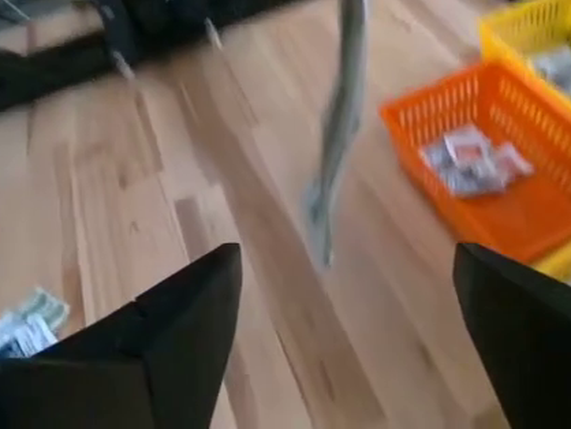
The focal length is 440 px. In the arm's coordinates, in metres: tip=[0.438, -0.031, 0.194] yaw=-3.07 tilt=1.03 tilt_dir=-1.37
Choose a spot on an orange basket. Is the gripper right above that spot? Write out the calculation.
Orange basket: at (521, 222)
Spot straight below the gripper: (394, 413)
Gap right in the picture: about 0.107 m
Gap up in the picture: about 0.126 m
Picture right, in the arm's axes = (cos(yaw), sin(yaw)) = (cos(-3.07), sin(-3.07)) = (-0.997, -0.072)
Picture up, in the arm's axes = (-sin(yaw), cos(yaw)) = (0.072, -0.997)
Move = gap right * picture right + gap up * picture up = 0.107 * (-0.997, -0.072) + 0.126 * (0.072, -0.997) = (-0.098, -0.133) m
New position = tip + move = (0.438, -0.031) + (-0.098, -0.133) = (0.340, -0.164) m
Distance to move = sqrt((-0.098)^2 + (-0.133)^2) = 0.165 m
Lined up (within 0.02 m)? 0.165 >= 0.02, so no
